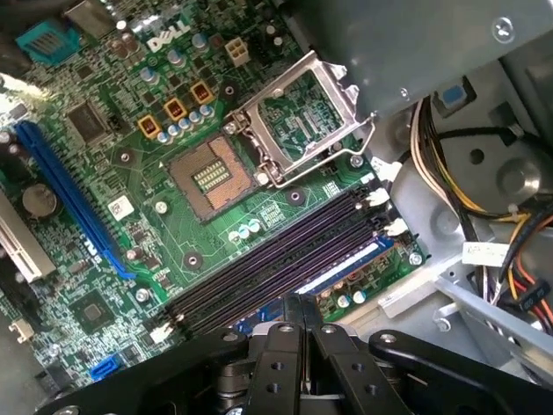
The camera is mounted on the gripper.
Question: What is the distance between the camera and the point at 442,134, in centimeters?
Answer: 21.8 cm.

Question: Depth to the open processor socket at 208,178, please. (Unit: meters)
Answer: 0.212 m.

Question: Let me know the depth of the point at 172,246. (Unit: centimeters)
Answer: 21.5 cm.

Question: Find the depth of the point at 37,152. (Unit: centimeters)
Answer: 20.0 cm.

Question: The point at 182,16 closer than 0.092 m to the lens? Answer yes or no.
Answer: No.

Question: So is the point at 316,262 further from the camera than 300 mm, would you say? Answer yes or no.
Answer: No.

